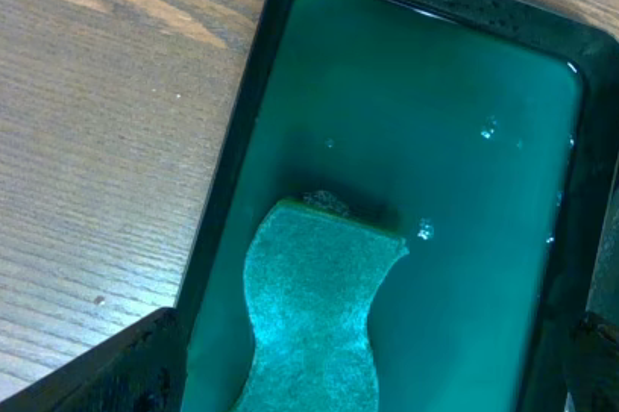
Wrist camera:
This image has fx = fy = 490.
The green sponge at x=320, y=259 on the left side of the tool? yep
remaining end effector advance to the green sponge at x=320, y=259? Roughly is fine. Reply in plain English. The remaining forward travel before the fingers are even with the green sponge at x=320, y=259 is 11 centimeters.
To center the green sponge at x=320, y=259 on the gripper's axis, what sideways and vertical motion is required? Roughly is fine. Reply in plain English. The in-plane displacement from the gripper axis to the green sponge at x=320, y=259 amounts to 2 centimeters left and 7 centimeters down.
